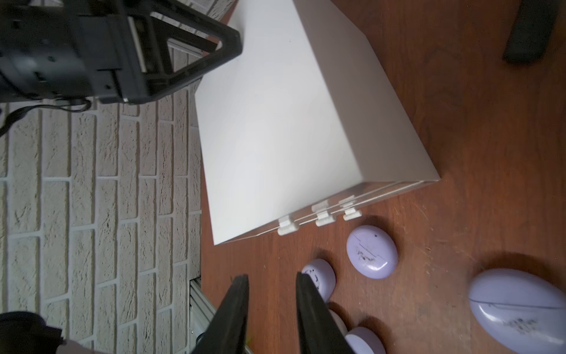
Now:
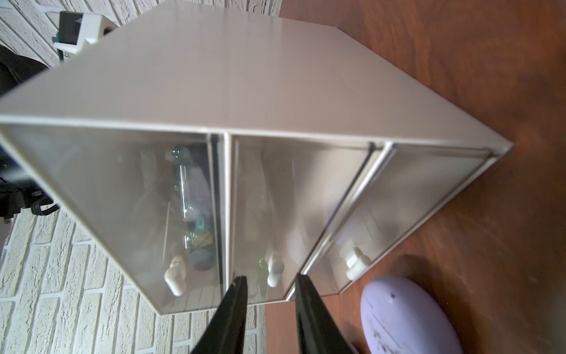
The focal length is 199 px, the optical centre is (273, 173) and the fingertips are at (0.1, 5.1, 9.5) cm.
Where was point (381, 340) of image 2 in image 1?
[363, 255]
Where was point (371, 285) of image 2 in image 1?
[359, 230]
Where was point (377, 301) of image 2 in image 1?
[365, 238]
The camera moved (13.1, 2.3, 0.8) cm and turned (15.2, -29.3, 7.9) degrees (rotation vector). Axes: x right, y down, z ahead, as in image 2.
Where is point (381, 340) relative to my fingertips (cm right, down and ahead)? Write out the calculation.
Match in image 1: (363, 255)
Lens distortion: small
With the camera's turn undone = (363, 255) rotated by (-15.2, 29.3, -7.9) degrees = (630, 376)
Disparity in x = 630 - 381 = 249 px
Pixels from centre = 630 - 273 = 357 px
Depth = (focal length * move right - pixels from centre * move ahead) / disparity = (199 * 13.1 - 357 * 0.8) / 249 = (2606.9 - 285.6) / 249 = 2321.3 / 249 = 9.3 cm
Right of the camera ≈ 5.1 cm
Down from the camera ≈ 7.3 cm
Offset = (right, down, depth) - fingertips = (5.1, 7.3, 9.3) - (0.1, 5.1, 9.5) = (5.0, 2.2, -0.2) cm
Between the fingers? no
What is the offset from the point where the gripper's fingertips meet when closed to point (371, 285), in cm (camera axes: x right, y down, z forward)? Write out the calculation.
Match in image 1: (359, 230)
Lens distortion: small
With the camera's turn undone = (359, 230) rotated by (-15.2, 29.3, -7.9) degrees = (592, 318)
Disparity in x = 592 - 371 = 221 px
Pixels from centre = 592 - 273 = 319 px
Depth = (focal length * move right - pixels from centre * move ahead) / disparity = (199 * 13.1 - 319 * 0.8) / 221 = (2606.9 - 255.2) / 221 = 2351.7 / 221 = 10.6 cm
Right of the camera ≈ 5.3 cm
Down from the camera ≈ 5.5 cm
Offset = (right, down, depth) - fingertips = (5.3, 5.5, 10.6) - (0.1, 5.1, 9.5) = (5.2, 0.4, 1.1) cm
Between the fingers? no
